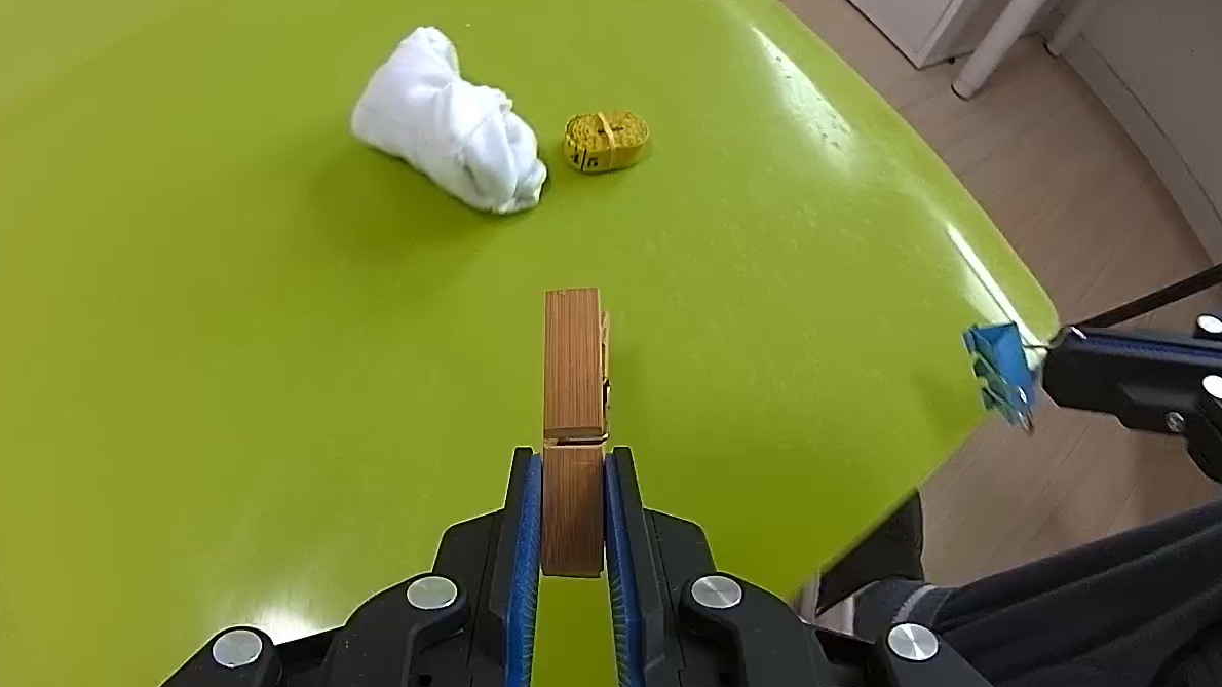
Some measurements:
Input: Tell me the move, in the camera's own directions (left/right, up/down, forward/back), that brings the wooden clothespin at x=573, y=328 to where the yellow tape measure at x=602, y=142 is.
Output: right by 10 millimeters, up by 63 millimeters and forward by 80 millimeters
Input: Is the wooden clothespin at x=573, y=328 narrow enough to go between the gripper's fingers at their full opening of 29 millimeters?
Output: yes
